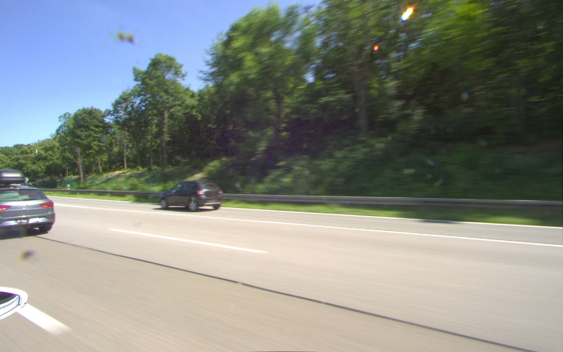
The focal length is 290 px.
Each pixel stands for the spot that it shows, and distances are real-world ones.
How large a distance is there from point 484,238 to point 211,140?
58731 millimetres

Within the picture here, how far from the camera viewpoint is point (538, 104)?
19.8 meters

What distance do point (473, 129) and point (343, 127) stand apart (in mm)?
9500

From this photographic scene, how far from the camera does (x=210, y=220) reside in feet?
38.7

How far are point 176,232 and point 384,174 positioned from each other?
12914 mm

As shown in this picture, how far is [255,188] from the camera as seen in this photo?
2101cm

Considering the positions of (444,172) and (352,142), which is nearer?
(444,172)

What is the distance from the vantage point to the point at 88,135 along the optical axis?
4806 centimetres

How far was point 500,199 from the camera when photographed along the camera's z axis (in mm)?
13148

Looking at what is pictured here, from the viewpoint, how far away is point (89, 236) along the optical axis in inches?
332

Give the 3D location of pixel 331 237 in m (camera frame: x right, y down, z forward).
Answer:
(1.39, 1.50, 8.04)

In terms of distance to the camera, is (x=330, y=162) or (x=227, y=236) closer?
(x=227, y=236)

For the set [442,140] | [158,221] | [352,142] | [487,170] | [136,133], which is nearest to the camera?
[158,221]

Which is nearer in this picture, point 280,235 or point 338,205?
point 280,235

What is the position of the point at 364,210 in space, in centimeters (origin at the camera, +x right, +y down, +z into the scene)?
(444, 150, 1539)

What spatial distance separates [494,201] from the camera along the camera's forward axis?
514 inches

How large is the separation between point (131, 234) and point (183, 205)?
6.56 metres

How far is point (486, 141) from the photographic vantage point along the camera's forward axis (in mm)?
17789

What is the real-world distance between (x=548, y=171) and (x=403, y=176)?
654 centimetres

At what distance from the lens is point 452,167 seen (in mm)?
16719

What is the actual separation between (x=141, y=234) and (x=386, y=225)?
8.13 metres

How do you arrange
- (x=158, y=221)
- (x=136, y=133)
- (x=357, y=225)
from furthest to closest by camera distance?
1. (x=136, y=133)
2. (x=158, y=221)
3. (x=357, y=225)

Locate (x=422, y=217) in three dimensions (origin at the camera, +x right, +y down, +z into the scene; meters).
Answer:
(5.72, 1.42, 11.73)
